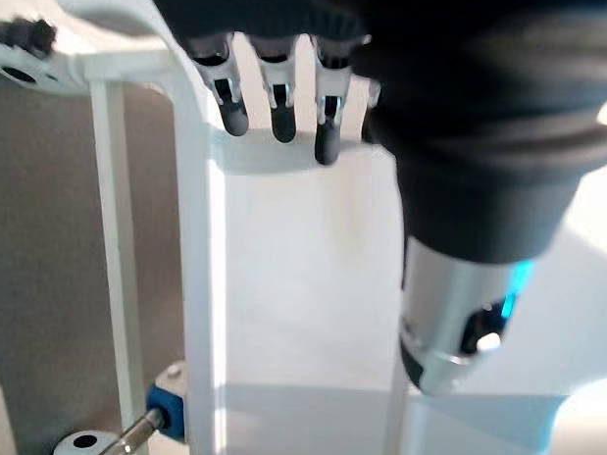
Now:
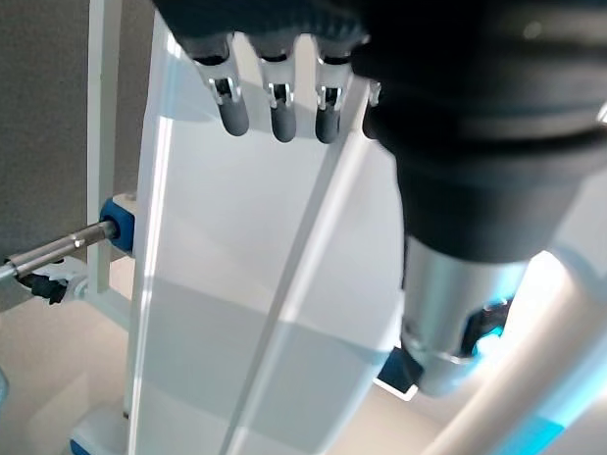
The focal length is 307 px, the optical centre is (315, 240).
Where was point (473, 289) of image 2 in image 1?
on the gripper
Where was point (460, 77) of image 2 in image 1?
on the gripper
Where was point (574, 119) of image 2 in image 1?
on the gripper
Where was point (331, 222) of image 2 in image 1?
hidden
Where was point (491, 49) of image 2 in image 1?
on the gripper
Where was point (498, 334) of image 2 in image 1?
on the gripper
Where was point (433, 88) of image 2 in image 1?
on the gripper
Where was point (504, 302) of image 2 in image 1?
on the gripper
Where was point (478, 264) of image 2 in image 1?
on the gripper
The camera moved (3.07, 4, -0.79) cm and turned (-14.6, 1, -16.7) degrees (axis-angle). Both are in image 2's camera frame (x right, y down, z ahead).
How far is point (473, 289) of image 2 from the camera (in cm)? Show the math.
Match in image 1: it moves with the camera, so can't triangulate
Estimated depth ≈ 6.4 cm
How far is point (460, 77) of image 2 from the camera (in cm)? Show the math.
Match in image 1: it moves with the camera, so can't triangulate
Estimated depth ≈ 4.5 cm
